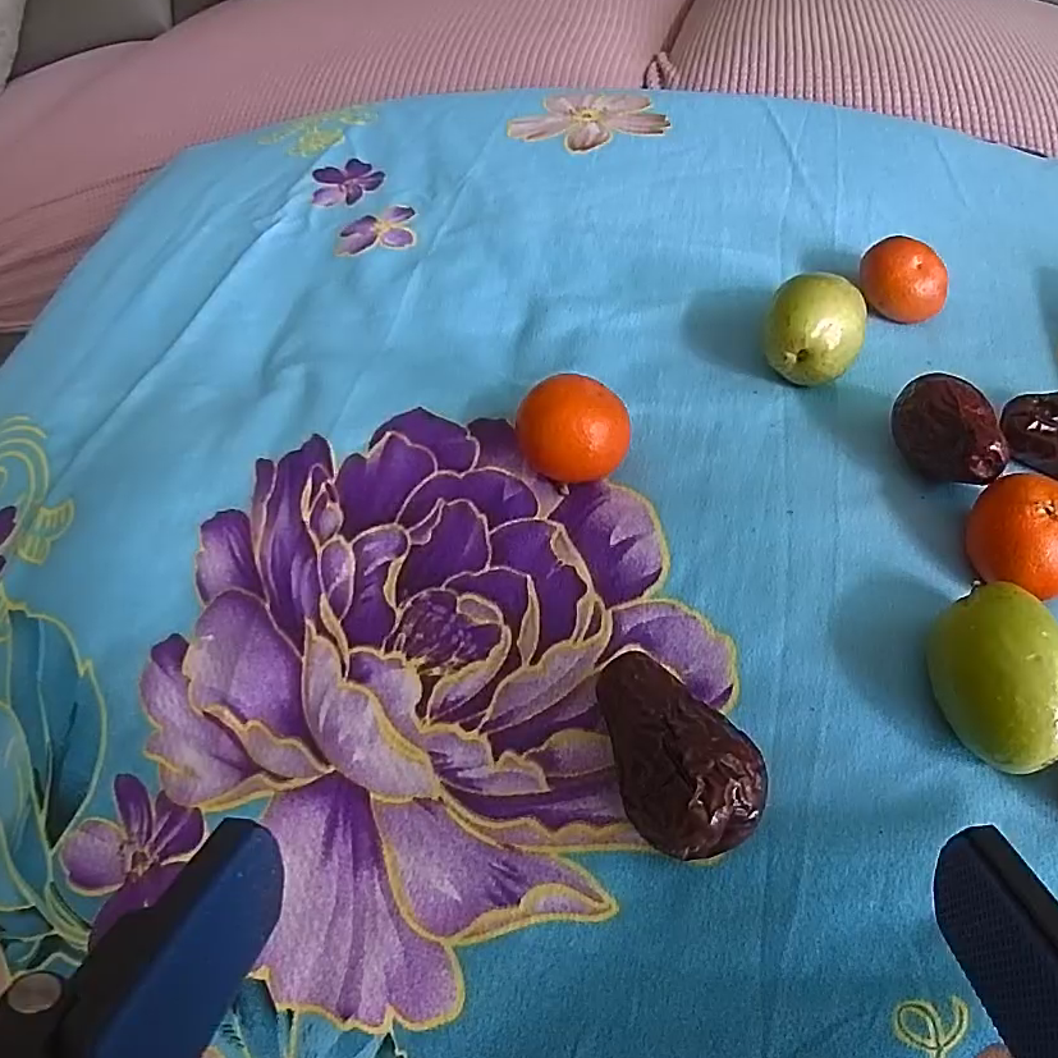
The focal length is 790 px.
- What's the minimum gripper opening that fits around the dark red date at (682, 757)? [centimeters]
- 3.1 cm
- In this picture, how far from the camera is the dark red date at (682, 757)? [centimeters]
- 17.0 cm
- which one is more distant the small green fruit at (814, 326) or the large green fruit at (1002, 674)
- The small green fruit
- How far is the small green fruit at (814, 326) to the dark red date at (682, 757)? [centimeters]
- 15.3 cm
